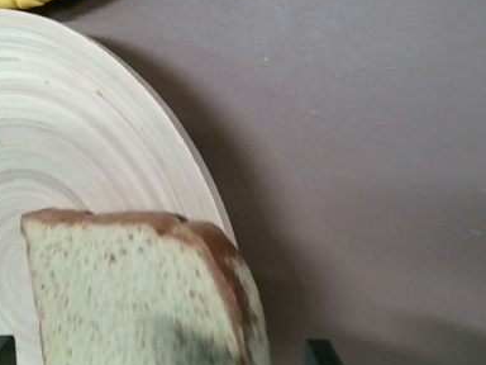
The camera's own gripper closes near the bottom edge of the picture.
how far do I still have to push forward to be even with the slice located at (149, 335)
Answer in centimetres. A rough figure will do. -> 4 centimetres.
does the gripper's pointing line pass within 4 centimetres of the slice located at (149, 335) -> Yes.
